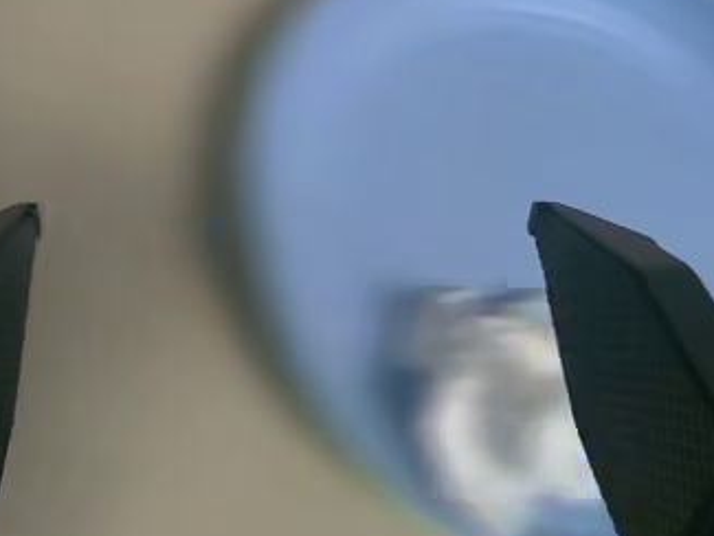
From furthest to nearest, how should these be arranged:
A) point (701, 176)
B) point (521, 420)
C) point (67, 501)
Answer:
point (701, 176), point (521, 420), point (67, 501)

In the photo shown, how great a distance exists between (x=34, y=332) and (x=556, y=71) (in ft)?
0.59

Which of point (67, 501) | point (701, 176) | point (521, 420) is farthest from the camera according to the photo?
point (701, 176)

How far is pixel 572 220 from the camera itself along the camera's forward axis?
120mm

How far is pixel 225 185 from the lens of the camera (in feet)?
0.80

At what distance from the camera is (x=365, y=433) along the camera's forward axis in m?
0.22

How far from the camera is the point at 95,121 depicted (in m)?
0.23

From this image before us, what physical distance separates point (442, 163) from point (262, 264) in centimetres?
6.4

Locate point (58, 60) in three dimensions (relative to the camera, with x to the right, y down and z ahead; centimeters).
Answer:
(-8.5, -5.9, 23.5)

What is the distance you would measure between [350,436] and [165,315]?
5.6cm

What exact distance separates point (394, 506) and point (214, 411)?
0.05m

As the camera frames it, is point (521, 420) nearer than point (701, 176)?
Yes

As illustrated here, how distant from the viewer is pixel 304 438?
230mm

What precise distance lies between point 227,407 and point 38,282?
5.9cm

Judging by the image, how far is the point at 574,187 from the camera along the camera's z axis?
0.27 metres

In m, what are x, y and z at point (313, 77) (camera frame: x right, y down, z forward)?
(-0.012, -0.053, 0.239)

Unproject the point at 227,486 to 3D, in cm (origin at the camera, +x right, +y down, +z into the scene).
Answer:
(-3.3, 5.4, 22.0)

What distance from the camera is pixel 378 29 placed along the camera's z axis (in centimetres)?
25.7

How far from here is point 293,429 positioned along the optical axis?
0.23 meters

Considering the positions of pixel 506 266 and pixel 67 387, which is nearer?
pixel 67 387

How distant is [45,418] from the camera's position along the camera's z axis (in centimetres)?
20.8

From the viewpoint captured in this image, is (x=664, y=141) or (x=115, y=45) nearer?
(x=115, y=45)

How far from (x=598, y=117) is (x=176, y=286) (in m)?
0.14
